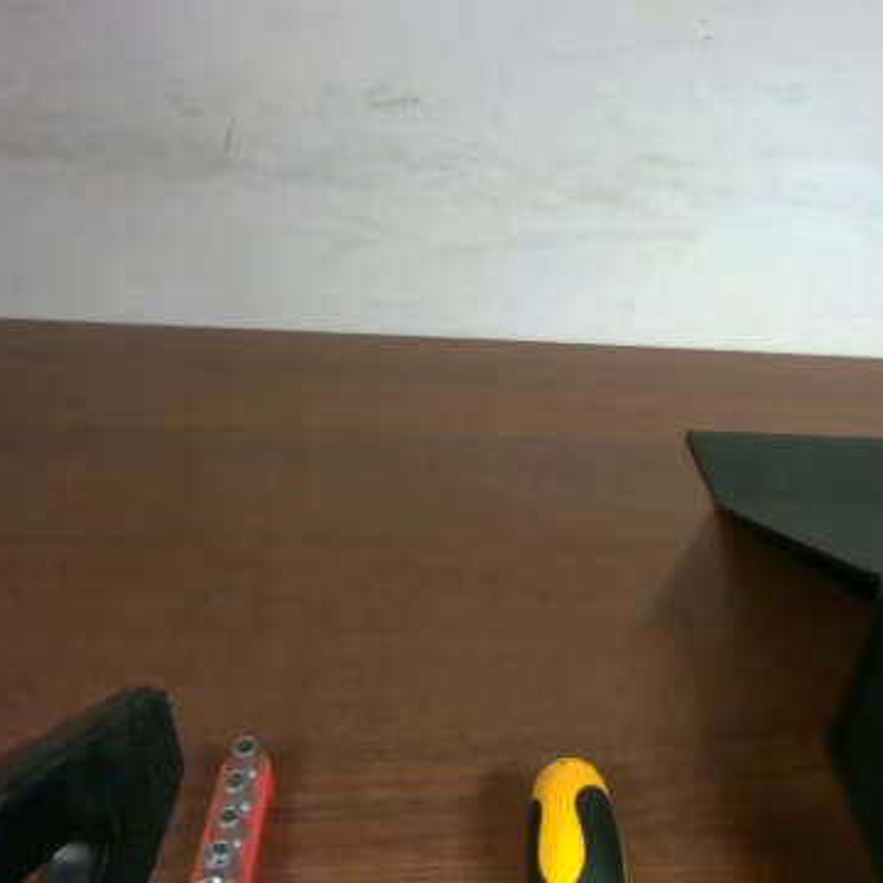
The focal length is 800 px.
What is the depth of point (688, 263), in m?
0.619
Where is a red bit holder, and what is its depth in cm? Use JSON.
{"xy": [244, 795], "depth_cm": 25.3}
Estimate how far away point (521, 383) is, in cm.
57.1
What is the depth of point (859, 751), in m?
0.290
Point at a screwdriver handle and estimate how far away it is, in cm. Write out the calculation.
Location: (575, 842)
Endpoints: (531, 820), (614, 820)
Span in pixels = 614 - 531 = 83 px
Real span ≈ 2.6 cm
Distance = focal length · real span / span in pixels = 800 · 2.6 / 83 = 25.1 cm
